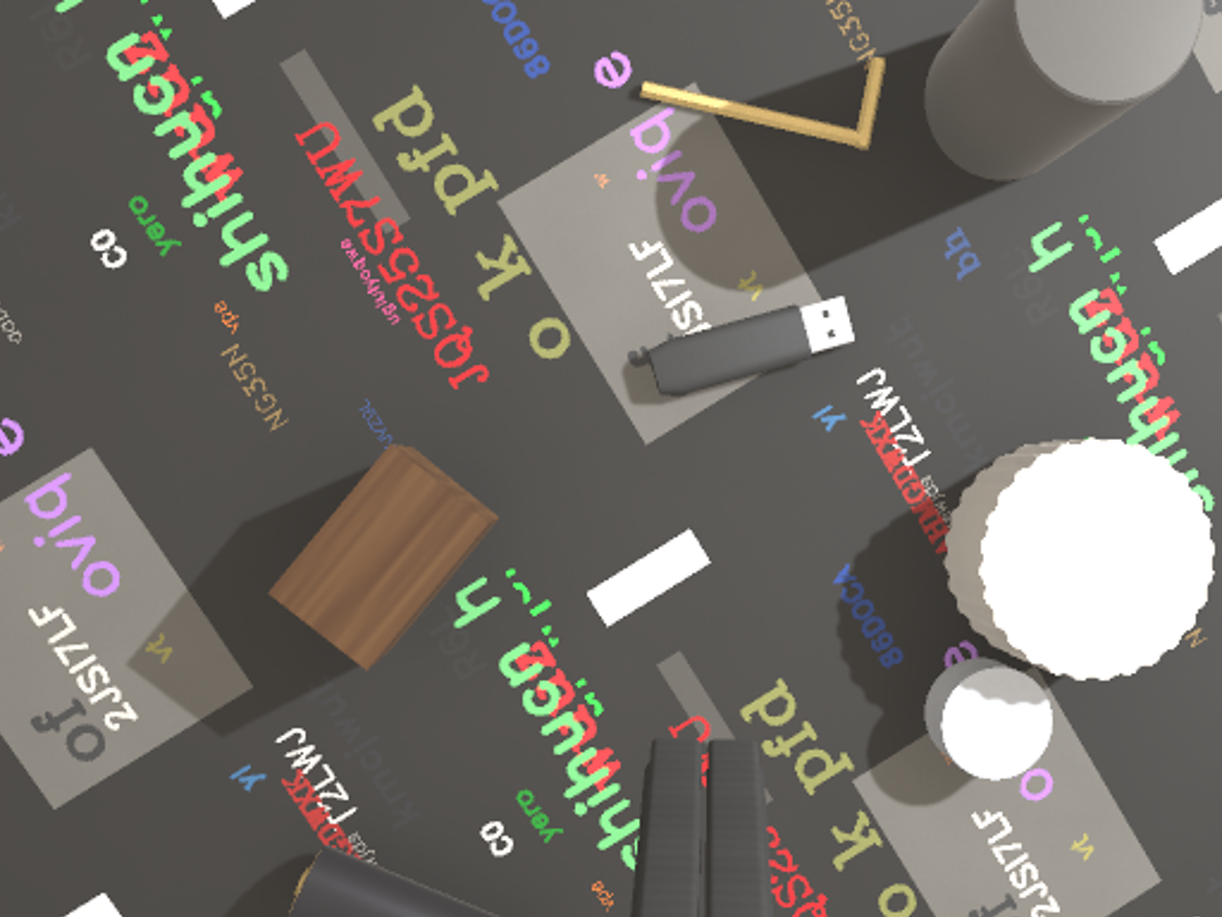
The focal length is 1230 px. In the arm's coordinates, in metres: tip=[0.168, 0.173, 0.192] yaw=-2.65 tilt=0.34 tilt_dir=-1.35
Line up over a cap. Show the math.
Cap: at (989, 717)
Spot straight below the gripper: (640, 626)
Error right in the image ≈ 0.090 m
Error up in the image ≈ -0.022 m
Image right, in the arm's axes = (cos(yaw), sin(yaw)) = (cos(-2.65), sin(-2.65)) = (-0.882, -0.472)
Image up, in the arm's axes = (-sin(yaw), cos(yaw)) = (0.472, -0.882)
Move = error right * image right + error up * image up = 0.090 * (-0.882, -0.472) + (-0.022) * (0.472, -0.882) = (-0.090, -0.023) m
New position = tip + move = (0.168, 0.173) + (-0.090, -0.023) = (0.078, 0.150) m
Length of the move = sqrt((-0.090)^2 + (-0.023)^2) = 0.093 m
Lined up to begin with (within 0.02 m)? 0.093 >= 0.02, so no
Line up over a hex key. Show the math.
Hex key: at (779, 118)
Spot straight below the gripper: (640, 626)
Error right in the image ≈ 0.035 m
Error up in the image ≈ 0.131 m
Image right, in the arm's axes = (cos(yaw), sin(yaw)) = (cos(-2.65), sin(-2.65)) = (-0.882, -0.472)
Image up, in the arm's axes = (-sin(yaw), cos(yaw)) = (0.472, -0.882)
Move = error right * image right + error up * image up = 0.035 * (-0.882, -0.472) + 0.131 * (0.472, -0.882) = (0.031, -0.132) m
New position = tip + move = (0.168, 0.173) + (0.031, -0.132) = (0.199, 0.041) m
Length of the move = sqrt(0.031^2 + (-0.132)^2) = 0.136 m
Lined up to begin with (within 0.02 m)? 0.136 >= 0.02, so no
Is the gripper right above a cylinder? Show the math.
Cylinder: at (1048, 75)
Spot straight below the gripper: (640, 626)
Error right in the image ≈ 0.082 m
Error up in the image ≈ 0.124 m
Image right, in the arm's axes = (cos(yaw), sin(yaw)) = (cos(-2.65), sin(-2.65)) = (-0.882, -0.472)
Image up, in the arm's axes = (-sin(yaw), cos(yaw)) = (0.472, -0.882)
Move = error right * image right + error up * image up = 0.082 * (-0.882, -0.472) + 0.124 * (0.472, -0.882) = (-0.014, -0.148) m
New position = tip + move = (0.168, 0.173) + (-0.014, -0.148) = (0.154, 0.025) m
Length of the move = sqrt((-0.014)^2 + (-0.148)^2) = 0.149 m
Lined up (within 0.02 m)? 0.149 >= 0.02, so no
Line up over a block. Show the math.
Block: at (383, 555)
Spot straight below the gripper: (640, 626)
Error right in the image ≈ -0.061 m
Error up in the image ≈ 0.020 m
Image right, in the arm's axes = (cos(yaw), sin(yaw)) = (cos(-2.65), sin(-2.65)) = (-0.882, -0.472)
Image up, in the arm's axes = (-sin(yaw), cos(yaw)) = (0.472, -0.882)
Move = error right * image right + error up * image up = -0.061 * (-0.882, -0.472) + 0.020 * (0.472, -0.882) = (0.063, 0.011) m
New position = tip + move = (0.168, 0.173) + (0.063, 0.011) = (0.231, 0.184) m
Length of the move = sqrt(0.063^2 + 0.011^2) = 0.064 m
Lined up to begin with (within 0.02 m)? 0.064 >= 0.02, so no
